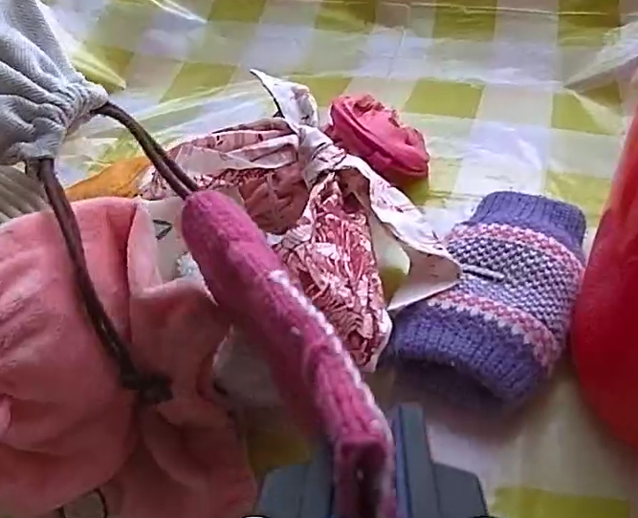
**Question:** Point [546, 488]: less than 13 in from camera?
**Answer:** Yes.

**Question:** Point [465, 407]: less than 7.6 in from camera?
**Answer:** No.

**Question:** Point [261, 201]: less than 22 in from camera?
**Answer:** Yes.

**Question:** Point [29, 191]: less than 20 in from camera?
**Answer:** Yes.

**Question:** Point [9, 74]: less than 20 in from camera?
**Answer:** Yes.

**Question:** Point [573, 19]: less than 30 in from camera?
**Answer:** Yes.

